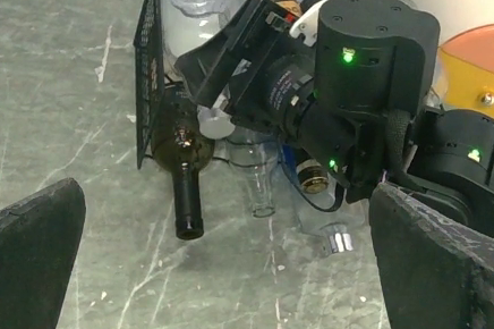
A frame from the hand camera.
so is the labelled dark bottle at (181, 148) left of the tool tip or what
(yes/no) Yes.
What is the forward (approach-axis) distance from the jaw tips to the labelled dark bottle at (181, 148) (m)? 0.244 m.
